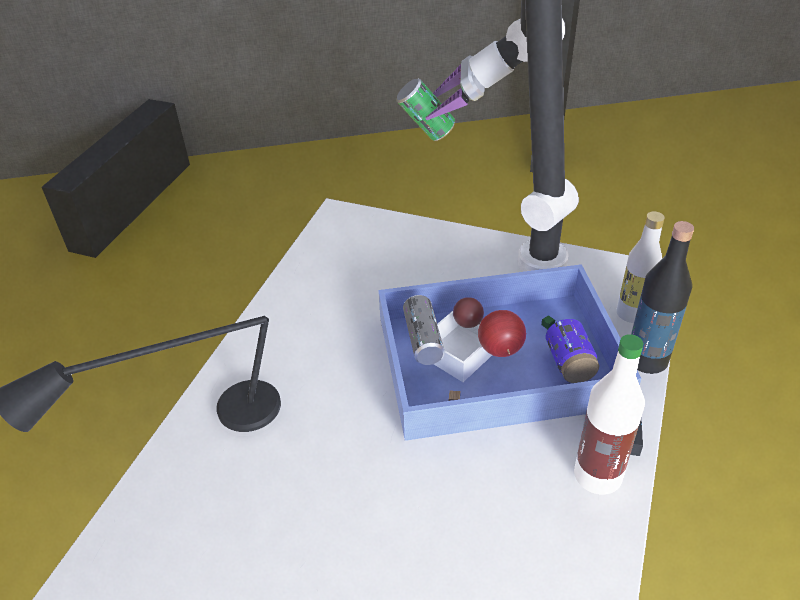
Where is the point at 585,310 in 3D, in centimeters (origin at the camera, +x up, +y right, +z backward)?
(-2.0, 35.7, -145.9)

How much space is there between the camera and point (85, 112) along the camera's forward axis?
347.8cm

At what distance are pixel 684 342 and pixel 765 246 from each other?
2.332ft

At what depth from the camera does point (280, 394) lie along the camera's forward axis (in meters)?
1.352

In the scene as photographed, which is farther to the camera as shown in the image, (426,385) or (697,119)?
(697,119)

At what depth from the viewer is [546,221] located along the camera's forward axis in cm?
146.0

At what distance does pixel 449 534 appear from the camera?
44.86 inches

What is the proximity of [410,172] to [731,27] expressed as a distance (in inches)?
71.49

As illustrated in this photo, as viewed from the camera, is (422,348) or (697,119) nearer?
(422,348)

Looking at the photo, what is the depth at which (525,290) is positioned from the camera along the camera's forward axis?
4.874 ft

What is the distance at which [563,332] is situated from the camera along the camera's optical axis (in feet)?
4.420

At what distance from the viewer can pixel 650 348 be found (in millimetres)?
1322

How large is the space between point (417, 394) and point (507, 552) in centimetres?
32.9

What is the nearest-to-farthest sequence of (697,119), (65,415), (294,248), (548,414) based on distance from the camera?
(548,414) → (294,248) → (65,415) → (697,119)

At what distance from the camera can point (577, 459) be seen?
1186 mm

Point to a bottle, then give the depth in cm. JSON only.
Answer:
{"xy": [664, 302], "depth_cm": 124.8}

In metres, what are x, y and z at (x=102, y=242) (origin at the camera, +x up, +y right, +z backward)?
(0.241, -1.245, -3.169)

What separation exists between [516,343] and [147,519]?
660mm
